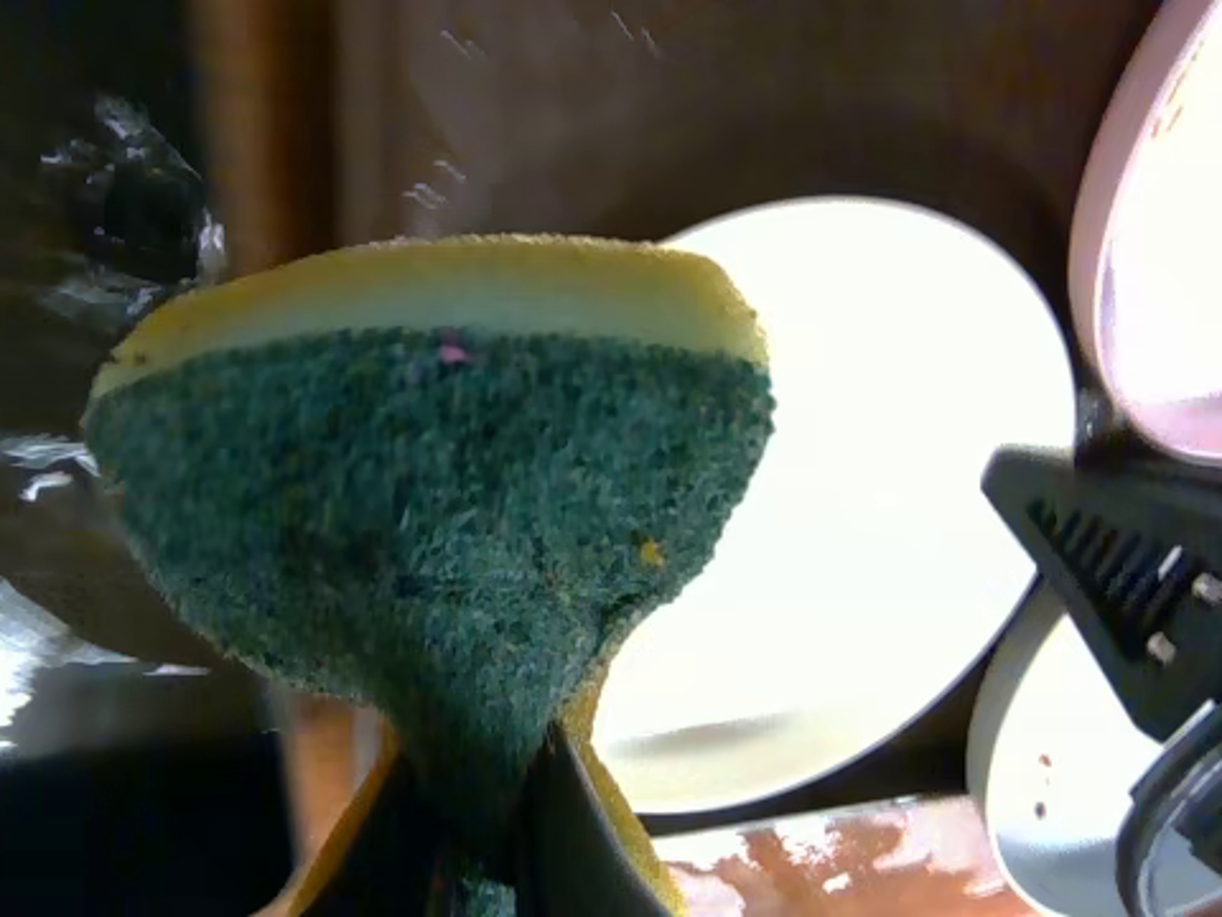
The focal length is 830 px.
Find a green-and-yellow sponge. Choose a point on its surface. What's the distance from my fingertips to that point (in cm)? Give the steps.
Where the fingertips would meet: pixel (485, 752), depth ~ 9.5 cm
Green-and-yellow sponge: pixel (426, 434), depth ~ 6.6 cm
Forward = object depth - fingertip depth = 6.6 - 9.5 = -2.9 cm
Right of the fingertips ~ -0.4 cm
Down from the fingertips ~ -3.6 cm
Total distance = sqrt(forward**2 + right**2 + down**2) = sqrt((-2.9)**2 + (-0.4)**2 + (-3.6)**2) = 4.6 cm
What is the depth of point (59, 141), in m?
0.16
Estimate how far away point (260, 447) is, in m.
0.07
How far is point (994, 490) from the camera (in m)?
0.25
